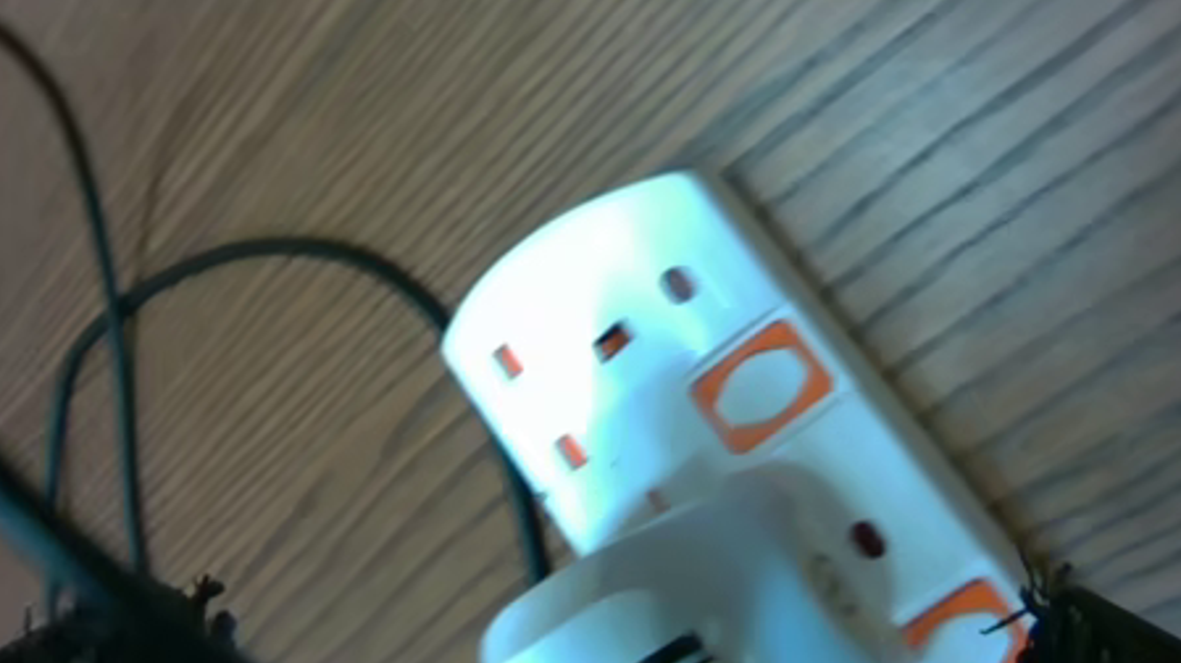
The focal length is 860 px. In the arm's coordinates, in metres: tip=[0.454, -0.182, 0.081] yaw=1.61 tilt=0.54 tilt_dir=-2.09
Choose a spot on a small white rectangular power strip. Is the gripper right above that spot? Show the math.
Small white rectangular power strip: at (661, 369)
Spot straight below the gripper: (728, 520)
Gap right in the image ≈ -0.022 m
Gap up in the image ≈ 0.015 m
Image right, in the arm's axes = (cos(yaw), sin(yaw)) = (cos(1.61), sin(1.61)) = (-0.039, 0.999)
Image up, in the arm's axes = (-sin(yaw), cos(yaw)) = (-0.999, -0.039)
Move = gap right × image right + gap up × image up = -0.022 × (-0.039, 0.999) + 0.015 × (-0.999, -0.039) = (-0.014, -0.023) m
Target = tip + move = (0.454, -0.182) + (-0.014, -0.023) = (0.440, -0.205) m
Distance to move = √((-0.014)² + (-0.023)²) = 0.027 m
Lined up (within 0.02 m)? 0.027 ≥ 0.02, so no
